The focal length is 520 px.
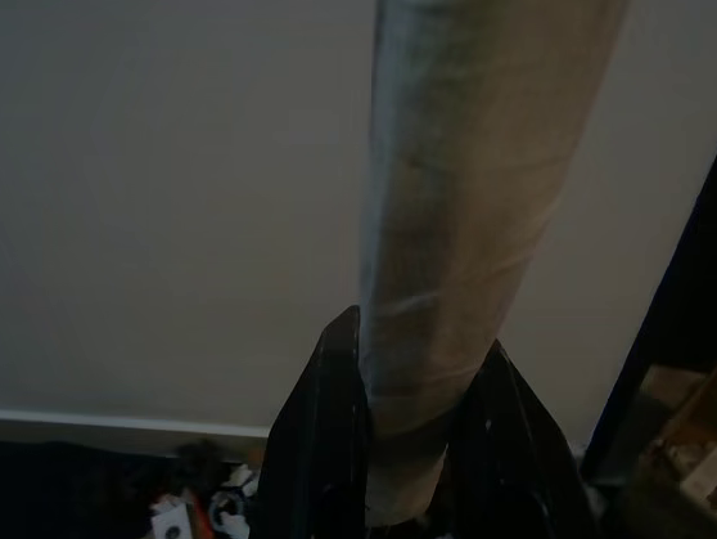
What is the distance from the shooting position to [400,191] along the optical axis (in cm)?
5.9

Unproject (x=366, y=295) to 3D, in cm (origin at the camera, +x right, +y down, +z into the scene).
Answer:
(0.1, 0.3, 6.6)

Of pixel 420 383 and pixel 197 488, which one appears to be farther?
pixel 197 488

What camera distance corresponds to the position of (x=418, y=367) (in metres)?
0.068

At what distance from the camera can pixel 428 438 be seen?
0.261 ft

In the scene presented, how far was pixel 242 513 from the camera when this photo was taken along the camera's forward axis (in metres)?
0.513

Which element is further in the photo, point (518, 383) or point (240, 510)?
point (240, 510)

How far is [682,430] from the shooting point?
0.564 metres

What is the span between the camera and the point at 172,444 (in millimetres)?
559

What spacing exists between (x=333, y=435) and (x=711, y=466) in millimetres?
618

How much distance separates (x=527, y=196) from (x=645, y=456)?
504 millimetres

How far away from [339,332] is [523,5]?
0.051 meters

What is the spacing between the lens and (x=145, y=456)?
567 millimetres

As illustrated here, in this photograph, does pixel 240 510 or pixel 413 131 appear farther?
pixel 240 510

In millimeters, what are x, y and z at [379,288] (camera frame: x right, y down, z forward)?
(3, 2, 64)

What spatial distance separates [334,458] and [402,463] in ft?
0.080

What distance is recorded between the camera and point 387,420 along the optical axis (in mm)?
75

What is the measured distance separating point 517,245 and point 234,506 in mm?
541

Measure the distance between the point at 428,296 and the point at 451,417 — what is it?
2.5 centimetres

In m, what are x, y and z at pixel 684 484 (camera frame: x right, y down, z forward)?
(0.333, 0.220, 0.513)

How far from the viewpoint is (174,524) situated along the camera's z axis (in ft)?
1.640
